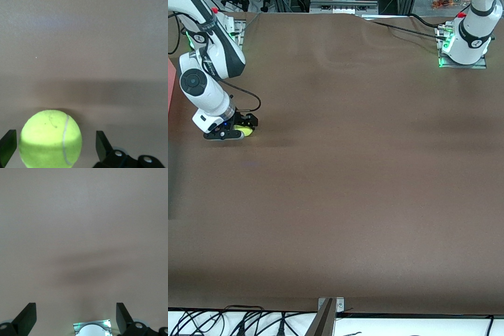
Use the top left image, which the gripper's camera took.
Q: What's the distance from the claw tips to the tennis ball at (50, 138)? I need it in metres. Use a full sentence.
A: From the fingertips, the distance to the tennis ball at (50, 138) comes to 0.035 metres.
